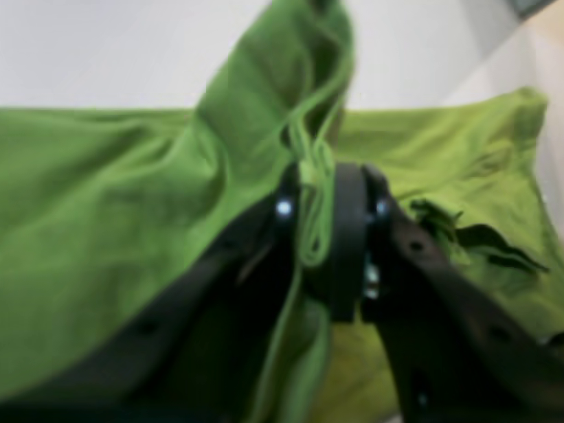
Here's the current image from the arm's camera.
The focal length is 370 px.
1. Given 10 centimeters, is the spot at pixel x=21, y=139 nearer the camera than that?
No.
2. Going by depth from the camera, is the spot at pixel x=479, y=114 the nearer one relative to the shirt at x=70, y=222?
No.
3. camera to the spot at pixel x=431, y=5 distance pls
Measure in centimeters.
About 35.7 centimeters.
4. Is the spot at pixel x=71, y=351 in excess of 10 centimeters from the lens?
Yes.
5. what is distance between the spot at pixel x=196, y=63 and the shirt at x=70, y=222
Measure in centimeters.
About 11.1 centimeters.
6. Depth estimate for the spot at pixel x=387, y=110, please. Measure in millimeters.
About 279 millimeters.
